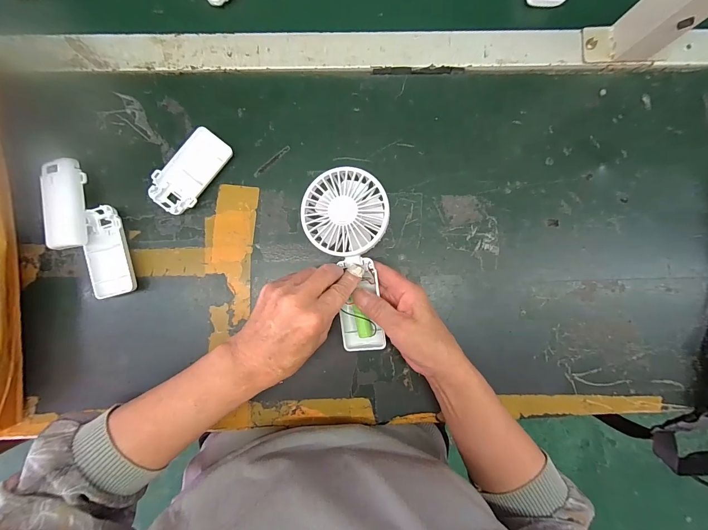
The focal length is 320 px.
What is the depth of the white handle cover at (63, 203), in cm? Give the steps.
Edges: (62, 157), (63, 249)
Real size ≈ 9.8 cm
Size in pixels = √((63 - 62)² + (249 - 157)²) = 92 px
Depth = focal length × real size / size in pixels = 320 × 9.8 / 92 = 34.1 cm
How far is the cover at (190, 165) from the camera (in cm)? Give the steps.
Edges: (216, 135), (159, 206)
Real size ≈ 10.0 cm
Size in pixels = √((216 - 159)² + (206 - 135)²) = 91 px
Depth = focal length × real size / size in pixels = 320 × 10.0 / 91 = 35.2 cm
